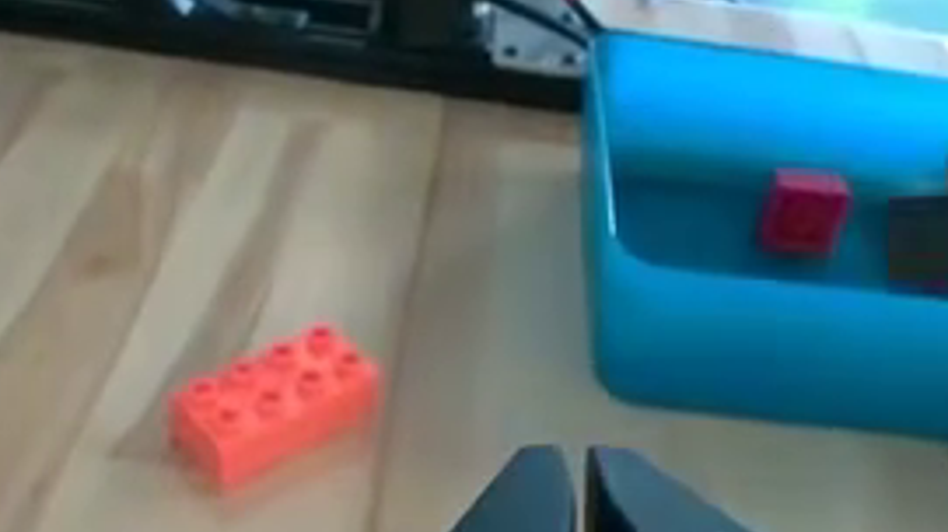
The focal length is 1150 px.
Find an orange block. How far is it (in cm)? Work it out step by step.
Pixel: (260, 411)
Endpoints: (180, 449), (366, 360)
Size in pixels = √((366 − 180)² + (449 − 360)²) = 206 px
Actual size ≈ 6.7 cm
Depth = focal length × actual size ÷ size in pixels = 1150 × 6.7 ÷ 206 = 37.4 cm
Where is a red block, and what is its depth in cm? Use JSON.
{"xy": [802, 215], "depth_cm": 50.4}
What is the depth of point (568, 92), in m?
0.593
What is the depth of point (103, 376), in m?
0.399
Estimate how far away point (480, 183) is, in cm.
53.4
